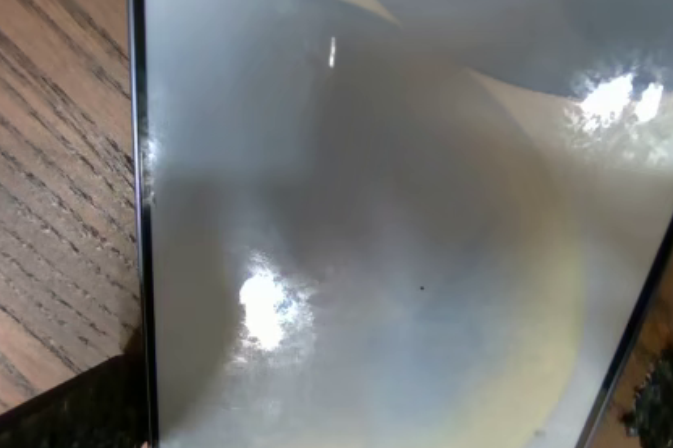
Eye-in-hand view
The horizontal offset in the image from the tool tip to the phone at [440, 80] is 0.6 centimeters to the right.
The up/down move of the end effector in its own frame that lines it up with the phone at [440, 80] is 5.6 centimeters up.
